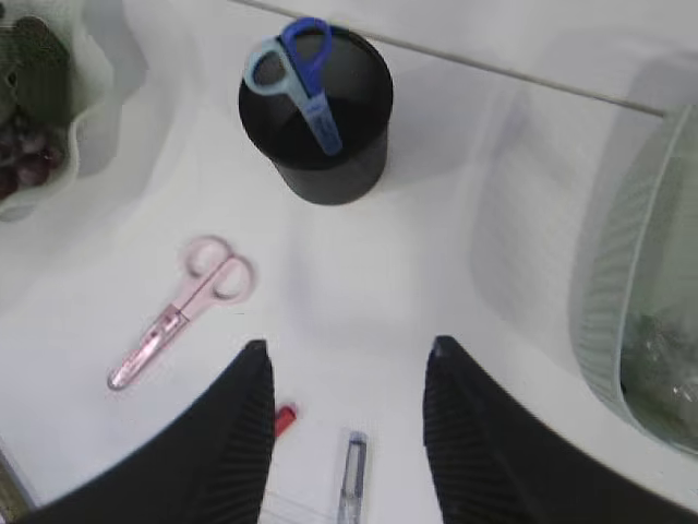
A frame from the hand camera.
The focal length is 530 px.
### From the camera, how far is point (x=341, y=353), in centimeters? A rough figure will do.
The camera is 37 cm from point (x=341, y=353).

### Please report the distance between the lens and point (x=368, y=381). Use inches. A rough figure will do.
Maybe 14 in.

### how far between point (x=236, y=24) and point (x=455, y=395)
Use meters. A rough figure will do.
Around 0.38 m.

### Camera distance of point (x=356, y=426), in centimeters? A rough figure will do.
Estimated at 36 cm.

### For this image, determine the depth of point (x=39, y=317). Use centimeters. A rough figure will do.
Approximately 38 cm.

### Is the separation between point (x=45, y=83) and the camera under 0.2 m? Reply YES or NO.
NO

